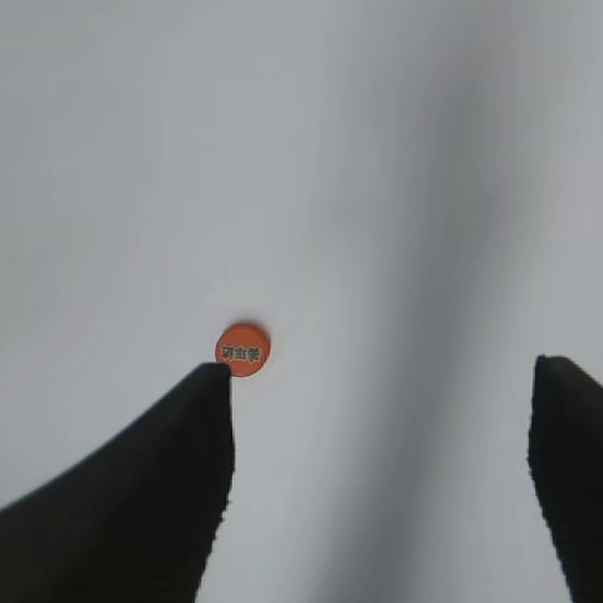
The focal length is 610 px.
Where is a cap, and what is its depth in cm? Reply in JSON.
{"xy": [243, 349], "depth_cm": 35.6}
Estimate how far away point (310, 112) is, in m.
0.354
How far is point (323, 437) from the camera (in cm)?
36.8
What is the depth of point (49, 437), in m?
0.358
